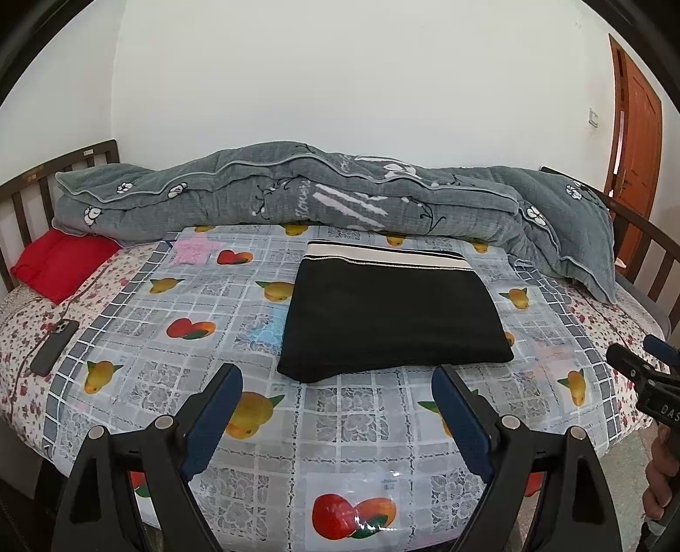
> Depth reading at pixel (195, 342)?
Approximately 335 millimeters.
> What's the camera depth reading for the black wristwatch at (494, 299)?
I don't see any black wristwatch in this image.
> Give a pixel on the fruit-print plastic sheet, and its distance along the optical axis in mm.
(350, 423), 257 millimeters
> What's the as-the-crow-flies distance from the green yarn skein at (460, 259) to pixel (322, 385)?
I can't answer that: there isn't a green yarn skein in the photo.
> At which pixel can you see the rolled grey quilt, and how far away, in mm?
(324, 202), 605 millimeters
